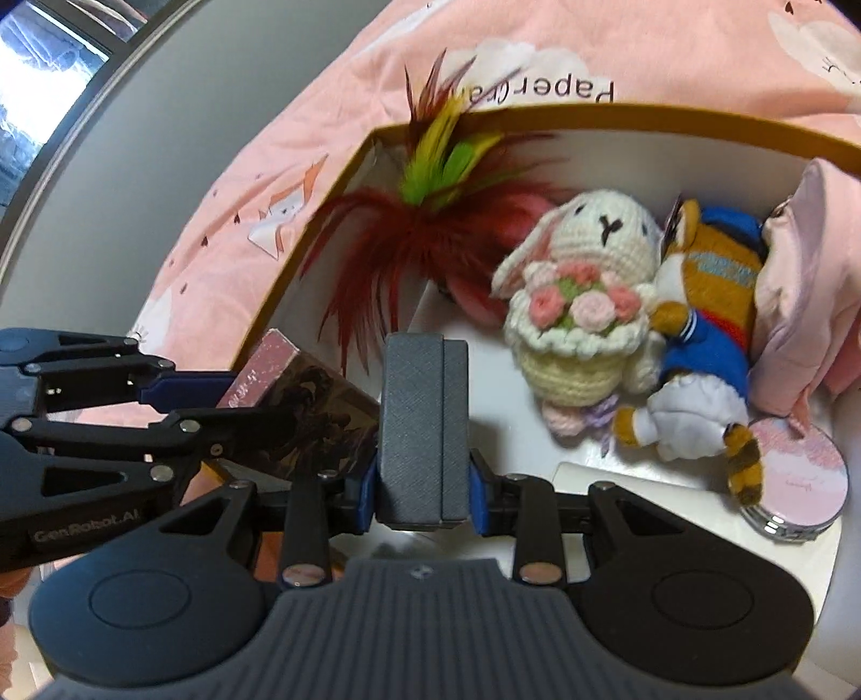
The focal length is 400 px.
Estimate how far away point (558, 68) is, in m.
0.246
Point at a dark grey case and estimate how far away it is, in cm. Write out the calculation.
Position in the image: (423, 426)
Opposite edges: (379, 430), (468, 433)
Apparent size = √((468 − 379)² + (433 − 430)²) = 89 px
Actual size ≈ 2.9 cm
Depth = focal length × actual size ÷ apparent size = 400 × 2.9 ÷ 89 = 13.0 cm
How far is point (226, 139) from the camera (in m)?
1.042
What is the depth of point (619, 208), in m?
0.168
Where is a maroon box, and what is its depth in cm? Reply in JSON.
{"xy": [302, 410], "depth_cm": 15.9}
